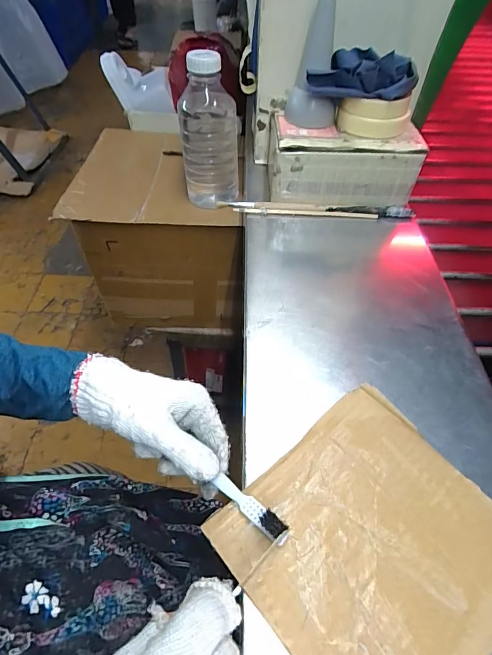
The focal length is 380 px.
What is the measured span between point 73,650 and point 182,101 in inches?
26.02

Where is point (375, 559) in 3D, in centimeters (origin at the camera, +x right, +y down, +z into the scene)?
(8.8, 15.8, 25.8)

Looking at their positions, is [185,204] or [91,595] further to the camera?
[185,204]

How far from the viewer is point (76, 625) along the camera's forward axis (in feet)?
0.860

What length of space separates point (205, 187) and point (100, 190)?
8.23 inches

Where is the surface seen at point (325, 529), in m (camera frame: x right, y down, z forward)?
(0.057, 0.144, 0.270)

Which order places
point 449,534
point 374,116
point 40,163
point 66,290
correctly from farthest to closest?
1. point 40,163
2. point 66,290
3. point 374,116
4. point 449,534

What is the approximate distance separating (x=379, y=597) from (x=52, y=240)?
6.702 ft

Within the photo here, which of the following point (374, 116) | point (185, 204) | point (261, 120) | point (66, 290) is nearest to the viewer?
point (374, 116)

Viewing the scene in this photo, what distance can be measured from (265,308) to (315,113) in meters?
0.299

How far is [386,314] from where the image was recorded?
420 millimetres

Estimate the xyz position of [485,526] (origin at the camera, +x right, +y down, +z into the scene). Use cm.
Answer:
(16.9, 14.0, 26.7)

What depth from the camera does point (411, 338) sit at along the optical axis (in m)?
0.395

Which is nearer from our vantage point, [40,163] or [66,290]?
[66,290]

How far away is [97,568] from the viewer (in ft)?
0.987

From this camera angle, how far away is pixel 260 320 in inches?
15.82

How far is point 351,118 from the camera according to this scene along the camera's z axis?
1.617 feet

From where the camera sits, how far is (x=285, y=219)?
54.1 centimetres

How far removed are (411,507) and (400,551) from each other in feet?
0.105

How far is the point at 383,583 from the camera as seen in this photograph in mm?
249

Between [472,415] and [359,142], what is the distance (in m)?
0.349

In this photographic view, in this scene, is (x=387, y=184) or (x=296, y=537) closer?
(x=296, y=537)

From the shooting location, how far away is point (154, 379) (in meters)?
0.328
